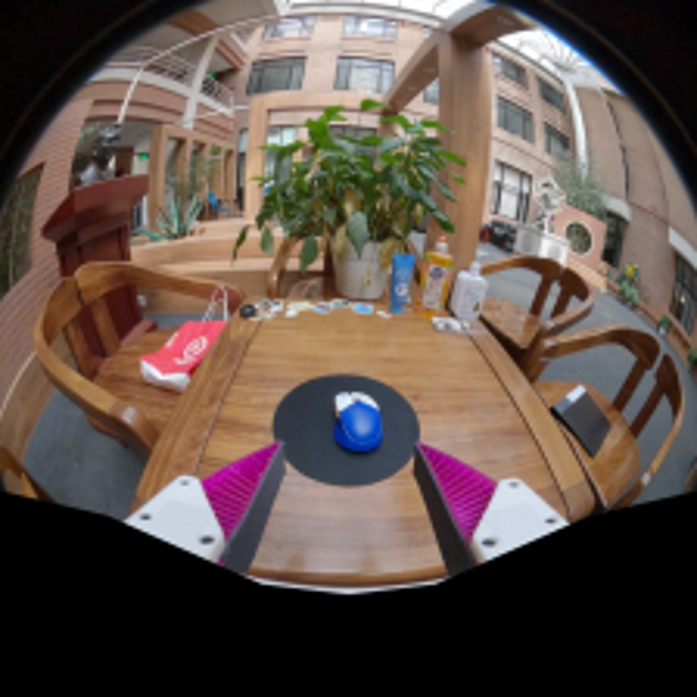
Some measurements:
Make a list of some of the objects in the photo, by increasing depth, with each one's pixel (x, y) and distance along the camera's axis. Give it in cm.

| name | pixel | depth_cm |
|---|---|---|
| black round mouse pad | [303, 418] | 38.9 |
| yellow bottle | [437, 262] | 64.3 |
| red paper bag | [178, 359] | 68.3 |
| white pump bottle | [468, 297] | 69.2 |
| blue tube | [399, 290] | 69.3 |
| green potted plant | [356, 147] | 79.9 |
| wooden chair | [518, 328] | 112.2 |
| wooden chair | [312, 287] | 131.9 |

